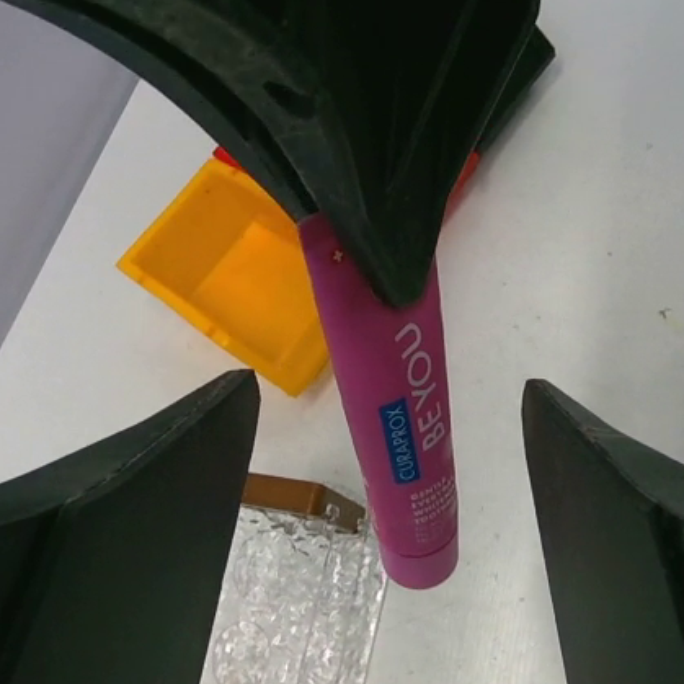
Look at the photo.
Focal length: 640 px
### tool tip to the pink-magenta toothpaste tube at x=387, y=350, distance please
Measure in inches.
0.7 in away.

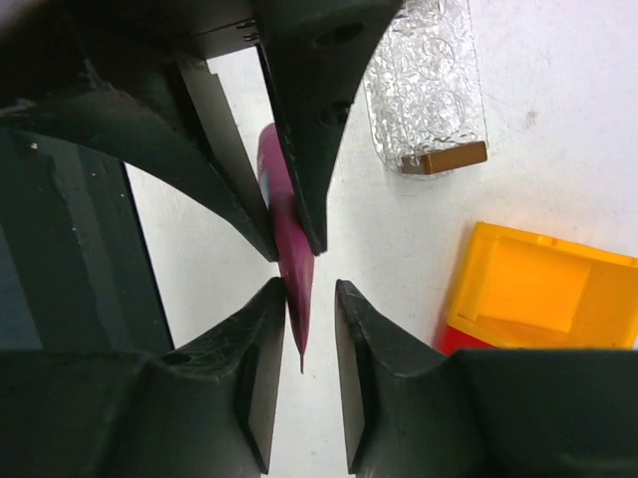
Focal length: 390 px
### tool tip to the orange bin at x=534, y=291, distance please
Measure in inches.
16.2 in away.

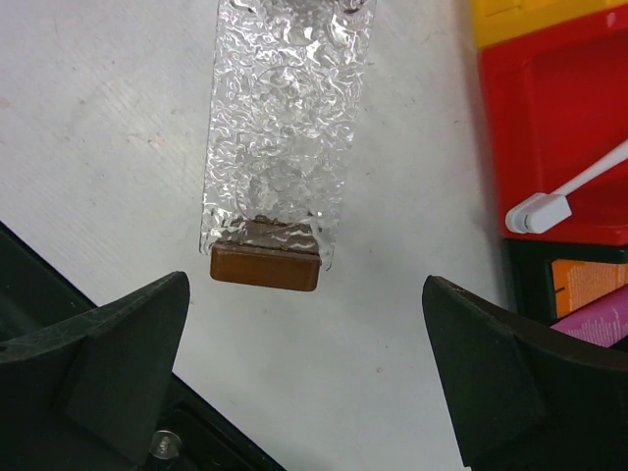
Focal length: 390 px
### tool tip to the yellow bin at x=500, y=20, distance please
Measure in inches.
7.2 in away.

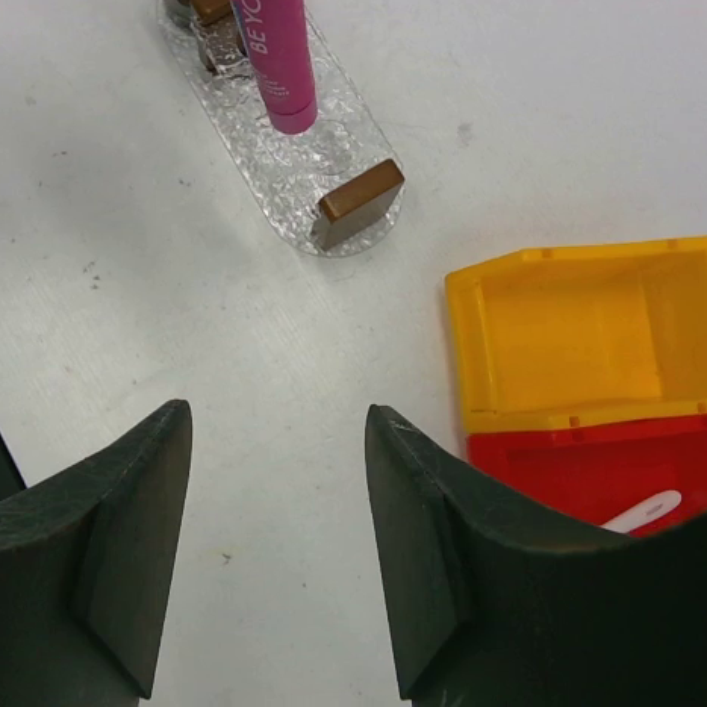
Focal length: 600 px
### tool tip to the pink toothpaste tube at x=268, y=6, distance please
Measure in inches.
7.5 in away.

